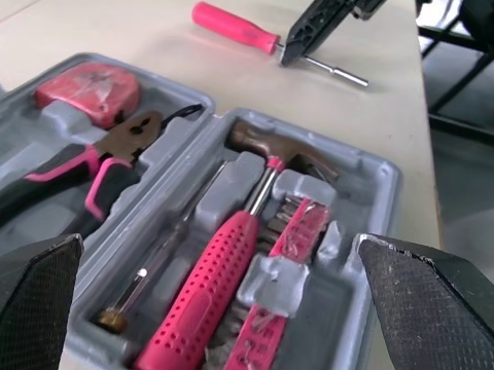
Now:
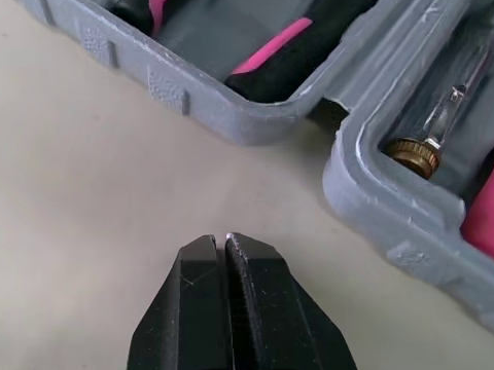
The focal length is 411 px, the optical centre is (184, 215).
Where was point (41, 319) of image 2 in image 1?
out of view
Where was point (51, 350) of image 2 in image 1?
out of view
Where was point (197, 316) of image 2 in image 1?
on the gripper
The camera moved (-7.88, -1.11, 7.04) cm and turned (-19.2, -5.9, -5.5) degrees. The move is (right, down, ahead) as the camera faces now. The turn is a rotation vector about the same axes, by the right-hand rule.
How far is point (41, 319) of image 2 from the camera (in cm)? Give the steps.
In image 1: out of view, so can't triangulate
Depth by eye ~ 10.0 cm
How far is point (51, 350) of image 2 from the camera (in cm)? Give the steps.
In image 1: out of view, so can't triangulate
Depth by eye ~ 9.8 cm
